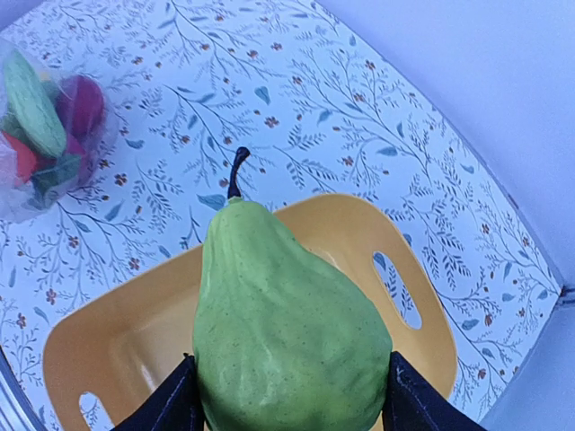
Camera-to-point at (382,93) range in inches? No need to be exact. Tell me briefly. Answer: Around 16 inches.
Distance of the point at (264,128) from camera < 24 inches? Answer: Yes.
How far is the point at (257,212) from me, looking through this camera in inches? No need to be exact. Tell me briefly. Answer: About 4 inches from the camera.
Find the distance between the point at (183,417) and the camera. Give it in inches. No need to be exact. Tell me briefly. Answer: 3 inches from the camera.
What's the z-distance of the point at (546,234) from the camera in inches? No need to be exact. Tell me briefly. Answer: Roughly 15 inches.
I'd like the distance from the camera to the point at (394,198). Give it in inches. No need to be exact. Tell me briefly. Answer: Depth: 14 inches.
At what distance from the camera does the point at (298,69) appear in inches? No need to be exact. Tell me briefly. Answer: 16 inches or so.
